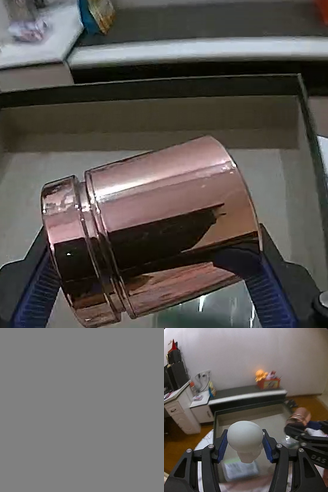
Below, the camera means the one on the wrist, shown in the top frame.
How broad is the rose-gold canister at <152, 238>? Roughly is fine. Don't use digits.
Answer: Five centimetres.
Compute the depth of the rose-gold canister at <152, 238> in camera coordinates. Roughly is fine. Don't use digits.
Answer: Eight centimetres.
